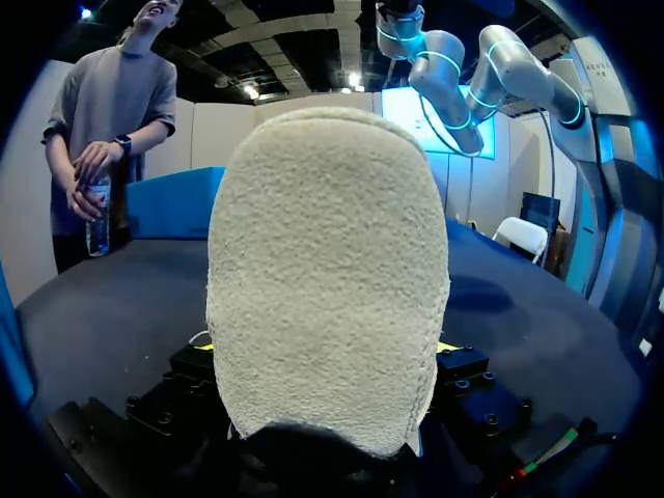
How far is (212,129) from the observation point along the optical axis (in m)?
2.00

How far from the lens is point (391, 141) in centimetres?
4.5

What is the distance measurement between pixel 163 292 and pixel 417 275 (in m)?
0.26

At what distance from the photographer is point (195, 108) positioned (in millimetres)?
1751

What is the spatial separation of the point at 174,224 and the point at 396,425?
0.49m

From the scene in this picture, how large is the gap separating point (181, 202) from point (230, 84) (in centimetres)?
552.0

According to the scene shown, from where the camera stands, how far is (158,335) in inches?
5.12

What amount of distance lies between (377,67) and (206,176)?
469.9 centimetres

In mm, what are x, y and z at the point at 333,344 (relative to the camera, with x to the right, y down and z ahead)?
(1, 19, 43)

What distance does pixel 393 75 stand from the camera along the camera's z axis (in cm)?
322.0

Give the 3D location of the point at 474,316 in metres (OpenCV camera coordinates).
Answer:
(0.139, 0.060, 0.171)

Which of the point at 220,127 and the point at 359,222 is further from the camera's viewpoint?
the point at 220,127

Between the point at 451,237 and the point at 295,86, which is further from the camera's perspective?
the point at 295,86

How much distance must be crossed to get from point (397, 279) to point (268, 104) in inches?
117.81

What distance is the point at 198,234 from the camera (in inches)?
15.08

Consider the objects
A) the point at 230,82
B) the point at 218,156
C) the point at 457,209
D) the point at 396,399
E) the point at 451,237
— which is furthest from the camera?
the point at 230,82

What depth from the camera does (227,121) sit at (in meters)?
2.10

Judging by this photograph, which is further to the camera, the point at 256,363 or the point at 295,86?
the point at 295,86

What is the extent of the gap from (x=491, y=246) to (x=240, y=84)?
5.81 m

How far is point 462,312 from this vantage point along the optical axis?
0.589 ft

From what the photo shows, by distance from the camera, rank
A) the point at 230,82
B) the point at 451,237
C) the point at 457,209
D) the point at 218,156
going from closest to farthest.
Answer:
the point at 451,237 → the point at 457,209 → the point at 218,156 → the point at 230,82

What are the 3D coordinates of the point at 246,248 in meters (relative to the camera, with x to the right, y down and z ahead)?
(-0.019, -0.001, 0.047)

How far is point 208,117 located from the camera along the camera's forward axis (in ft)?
6.27
